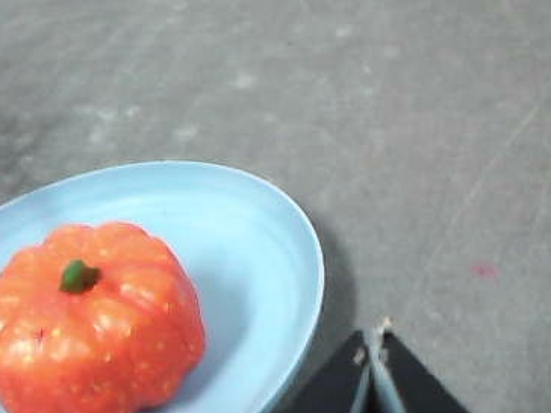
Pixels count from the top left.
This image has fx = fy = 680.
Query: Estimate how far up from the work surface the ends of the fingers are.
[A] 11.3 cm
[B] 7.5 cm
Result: [A] 11.3 cm
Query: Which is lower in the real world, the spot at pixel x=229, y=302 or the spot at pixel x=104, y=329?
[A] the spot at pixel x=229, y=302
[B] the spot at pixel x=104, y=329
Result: [A] the spot at pixel x=229, y=302
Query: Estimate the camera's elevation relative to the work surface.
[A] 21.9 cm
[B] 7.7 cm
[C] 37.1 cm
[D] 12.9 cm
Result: [A] 21.9 cm
